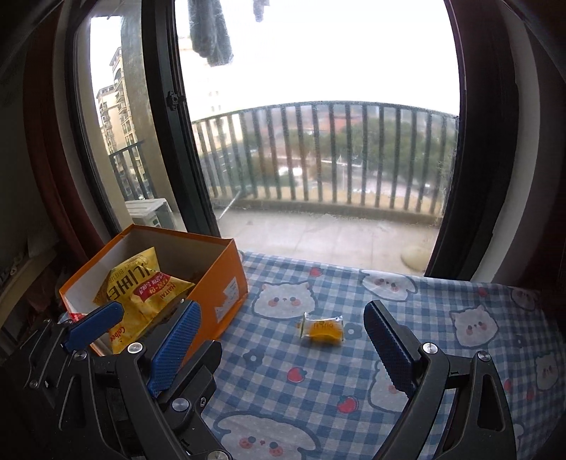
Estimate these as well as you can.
Operator: If you stretched a string from point x=446, y=335 straight to point x=114, y=304, how long would it be in centimetres? No need to be exact. Spell it out.
Robot: Thirty-nine centimetres.
Operator: How far does point x=120, y=280 lie from the point of view of this shot in centimetres? No need to be exact. Spell it out.
Robot: Twenty-two centimetres.
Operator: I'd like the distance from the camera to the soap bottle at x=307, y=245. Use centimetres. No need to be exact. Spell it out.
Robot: No soap bottle in view.
